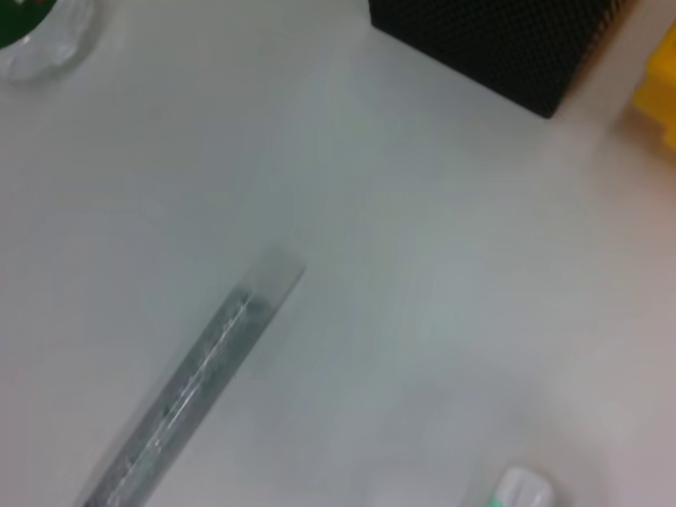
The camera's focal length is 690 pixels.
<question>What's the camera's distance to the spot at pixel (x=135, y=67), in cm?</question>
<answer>25.2 centimeters.</answer>
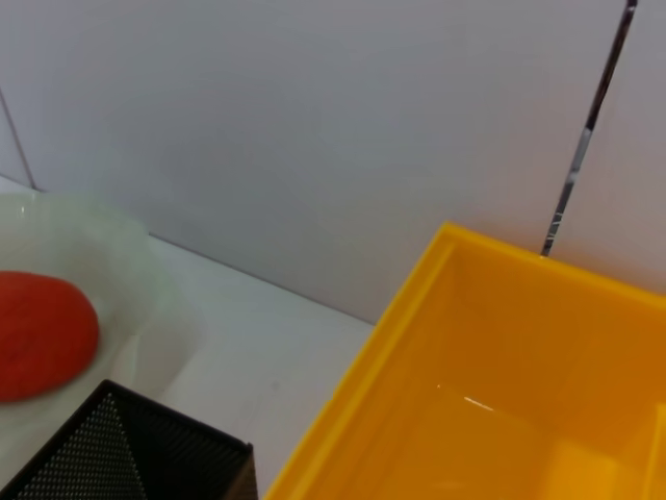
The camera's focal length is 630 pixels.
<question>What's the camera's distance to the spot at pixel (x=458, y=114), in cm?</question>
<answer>30.8 centimeters.</answer>
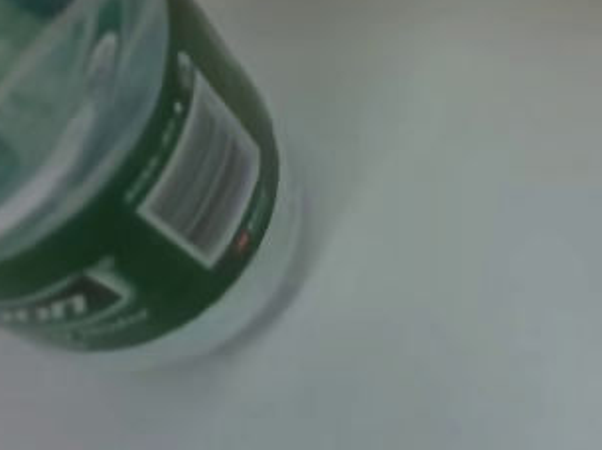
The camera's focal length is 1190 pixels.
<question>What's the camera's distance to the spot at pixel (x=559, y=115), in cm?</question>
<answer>22.1 centimeters.</answer>
